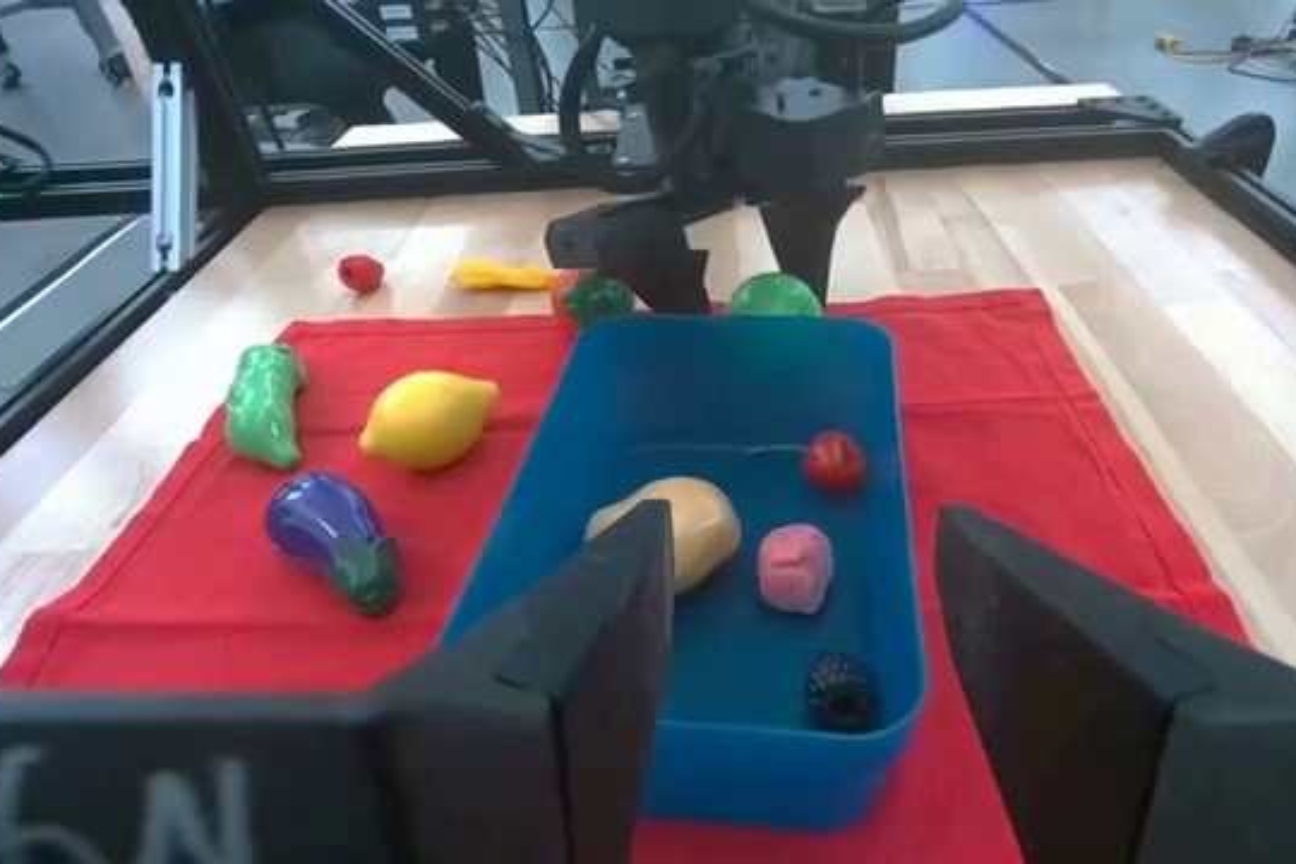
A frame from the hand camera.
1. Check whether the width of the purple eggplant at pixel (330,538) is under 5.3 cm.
yes
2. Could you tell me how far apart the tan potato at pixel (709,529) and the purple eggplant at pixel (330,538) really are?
roughly 14.6 cm
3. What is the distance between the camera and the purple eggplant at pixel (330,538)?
About 29.3 cm.
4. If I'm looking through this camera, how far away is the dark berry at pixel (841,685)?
Around 24.3 cm.
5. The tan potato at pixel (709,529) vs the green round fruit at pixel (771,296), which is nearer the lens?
Going with the tan potato.
